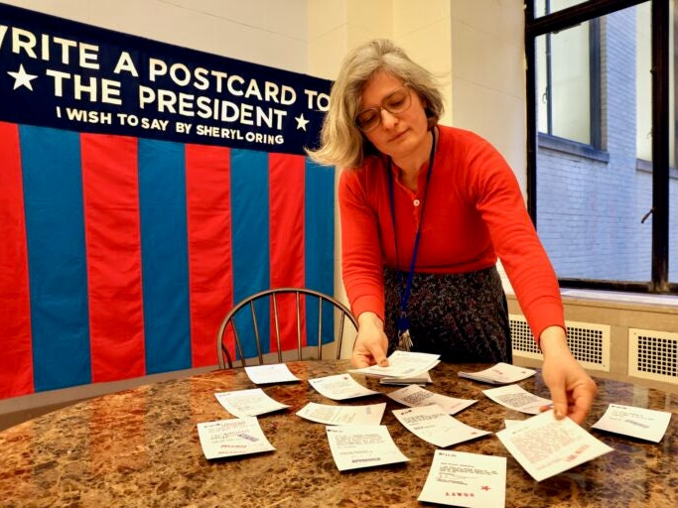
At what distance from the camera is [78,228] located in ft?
7.29

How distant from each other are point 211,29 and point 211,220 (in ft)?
3.89

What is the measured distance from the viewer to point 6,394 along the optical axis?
2.05 metres

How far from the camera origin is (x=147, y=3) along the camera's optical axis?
8.79 ft

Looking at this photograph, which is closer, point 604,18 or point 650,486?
point 650,486

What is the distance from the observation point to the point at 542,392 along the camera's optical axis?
3.58ft

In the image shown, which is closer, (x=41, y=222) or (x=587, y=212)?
(x=41, y=222)

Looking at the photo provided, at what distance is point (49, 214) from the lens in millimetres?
2147

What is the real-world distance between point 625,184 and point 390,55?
2.60 meters

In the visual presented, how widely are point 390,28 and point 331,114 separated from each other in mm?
2347

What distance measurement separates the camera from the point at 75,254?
2214 mm

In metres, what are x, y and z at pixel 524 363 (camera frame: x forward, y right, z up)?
(2.77, 1.06, -0.63)

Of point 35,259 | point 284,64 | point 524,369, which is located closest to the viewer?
point 524,369

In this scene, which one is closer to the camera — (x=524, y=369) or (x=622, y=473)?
(x=622, y=473)

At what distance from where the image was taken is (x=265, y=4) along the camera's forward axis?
10.2ft

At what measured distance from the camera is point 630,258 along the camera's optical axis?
3.03 metres

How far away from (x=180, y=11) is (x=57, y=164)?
120 cm

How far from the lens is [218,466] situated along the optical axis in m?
0.77

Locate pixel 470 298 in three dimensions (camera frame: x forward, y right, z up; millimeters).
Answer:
(1325, 357, -120)

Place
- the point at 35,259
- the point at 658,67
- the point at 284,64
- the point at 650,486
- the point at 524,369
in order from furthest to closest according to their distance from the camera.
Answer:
the point at 284,64
the point at 658,67
the point at 35,259
the point at 524,369
the point at 650,486

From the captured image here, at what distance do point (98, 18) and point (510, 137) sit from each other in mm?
2514

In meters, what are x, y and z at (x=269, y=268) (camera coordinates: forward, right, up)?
(2.80, -0.40, -0.08)

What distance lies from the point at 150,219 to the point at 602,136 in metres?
2.89
